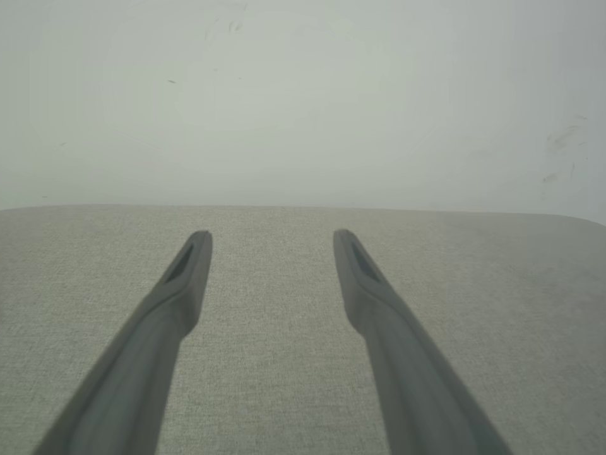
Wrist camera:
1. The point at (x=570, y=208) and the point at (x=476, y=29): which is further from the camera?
point at (x=570, y=208)
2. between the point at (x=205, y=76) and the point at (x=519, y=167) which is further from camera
point at (x=519, y=167)
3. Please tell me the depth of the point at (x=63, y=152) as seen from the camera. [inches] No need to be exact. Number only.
21
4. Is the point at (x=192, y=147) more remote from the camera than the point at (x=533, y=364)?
Yes
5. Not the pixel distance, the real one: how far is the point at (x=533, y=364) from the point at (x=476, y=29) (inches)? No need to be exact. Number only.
23
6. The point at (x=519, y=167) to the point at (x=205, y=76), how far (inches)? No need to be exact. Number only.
28
